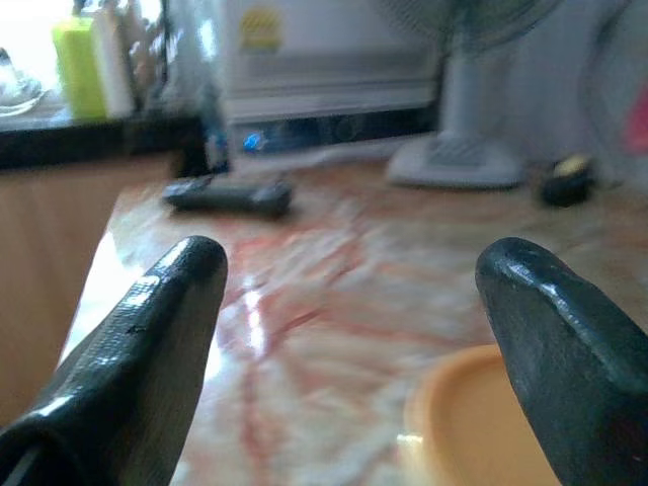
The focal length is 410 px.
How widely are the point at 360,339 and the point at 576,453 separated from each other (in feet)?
0.929

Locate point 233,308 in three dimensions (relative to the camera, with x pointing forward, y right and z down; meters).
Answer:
(0.391, -0.091, 0.063)

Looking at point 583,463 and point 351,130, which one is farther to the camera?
point 351,130

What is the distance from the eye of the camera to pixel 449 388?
20.1 cm

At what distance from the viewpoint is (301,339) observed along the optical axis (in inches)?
13.56

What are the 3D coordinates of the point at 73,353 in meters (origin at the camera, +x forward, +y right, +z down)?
(0.062, -0.039, 0.017)

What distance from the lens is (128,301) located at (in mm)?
71

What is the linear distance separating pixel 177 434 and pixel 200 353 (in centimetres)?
1.6

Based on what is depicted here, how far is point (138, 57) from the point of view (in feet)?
3.239

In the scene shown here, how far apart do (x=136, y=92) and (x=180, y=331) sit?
1.116 m

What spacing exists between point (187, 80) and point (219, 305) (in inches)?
45.46

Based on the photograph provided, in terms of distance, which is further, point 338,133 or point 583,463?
point 338,133

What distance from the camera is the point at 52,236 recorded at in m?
0.999

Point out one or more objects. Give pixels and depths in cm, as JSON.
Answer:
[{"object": "container", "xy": [476, 429], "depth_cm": 18.5}]

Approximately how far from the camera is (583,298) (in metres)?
0.070

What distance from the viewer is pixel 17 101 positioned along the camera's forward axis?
3.864 ft

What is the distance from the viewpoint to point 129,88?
98.7 cm
